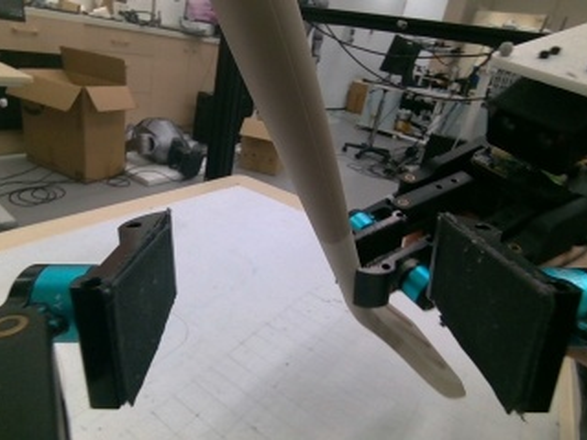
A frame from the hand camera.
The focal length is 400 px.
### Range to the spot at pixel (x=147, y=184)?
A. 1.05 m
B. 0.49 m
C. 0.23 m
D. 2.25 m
D.

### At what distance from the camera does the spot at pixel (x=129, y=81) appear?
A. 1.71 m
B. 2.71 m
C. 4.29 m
B.

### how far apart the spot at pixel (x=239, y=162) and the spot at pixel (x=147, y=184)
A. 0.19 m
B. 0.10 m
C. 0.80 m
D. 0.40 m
C.

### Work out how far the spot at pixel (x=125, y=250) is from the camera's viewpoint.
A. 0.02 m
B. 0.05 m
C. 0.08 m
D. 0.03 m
C.

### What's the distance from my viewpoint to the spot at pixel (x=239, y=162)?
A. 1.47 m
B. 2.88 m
B.

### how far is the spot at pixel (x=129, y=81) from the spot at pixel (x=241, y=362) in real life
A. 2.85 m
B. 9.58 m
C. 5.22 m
A.

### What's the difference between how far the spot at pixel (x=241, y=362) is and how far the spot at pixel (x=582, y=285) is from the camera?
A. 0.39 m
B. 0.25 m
B.

